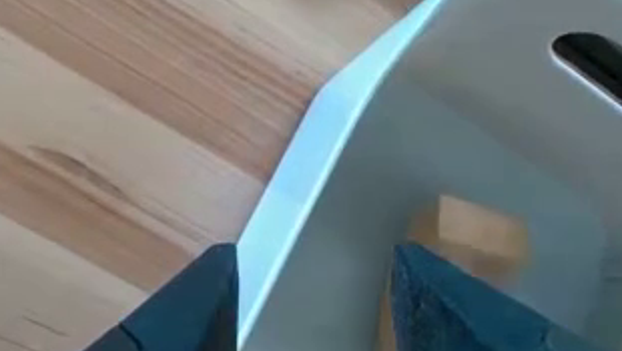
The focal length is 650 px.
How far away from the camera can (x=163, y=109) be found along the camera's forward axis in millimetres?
191

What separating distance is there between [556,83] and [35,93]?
0.147 m

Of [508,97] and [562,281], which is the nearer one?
[508,97]

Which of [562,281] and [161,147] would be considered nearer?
[161,147]

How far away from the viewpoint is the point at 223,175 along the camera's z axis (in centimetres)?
19.5

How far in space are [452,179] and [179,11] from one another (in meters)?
0.104

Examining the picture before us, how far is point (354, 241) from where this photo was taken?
20.7cm

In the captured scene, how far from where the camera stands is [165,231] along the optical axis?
0.188 m

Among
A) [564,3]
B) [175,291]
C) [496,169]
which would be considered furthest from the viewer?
[496,169]

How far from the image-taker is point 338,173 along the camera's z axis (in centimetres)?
20.6

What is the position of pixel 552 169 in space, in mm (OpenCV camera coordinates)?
(82, -2, 230)

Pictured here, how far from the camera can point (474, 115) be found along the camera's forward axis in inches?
8.67

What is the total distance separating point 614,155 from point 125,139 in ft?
0.488

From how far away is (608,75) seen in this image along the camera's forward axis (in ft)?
0.746

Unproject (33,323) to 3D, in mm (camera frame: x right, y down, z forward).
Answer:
(-76, 40, 172)

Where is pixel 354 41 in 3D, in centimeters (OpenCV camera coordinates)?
(1.4, -4.4, 21.5)

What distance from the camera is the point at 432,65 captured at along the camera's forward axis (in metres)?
0.203

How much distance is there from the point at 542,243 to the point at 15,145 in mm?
174

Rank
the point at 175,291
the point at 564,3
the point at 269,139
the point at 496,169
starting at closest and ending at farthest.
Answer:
the point at 175,291, the point at 564,3, the point at 269,139, the point at 496,169

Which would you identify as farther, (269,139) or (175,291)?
(269,139)

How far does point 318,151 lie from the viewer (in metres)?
0.159

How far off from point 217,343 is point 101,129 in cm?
12.0

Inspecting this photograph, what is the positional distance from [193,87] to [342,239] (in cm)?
6.6
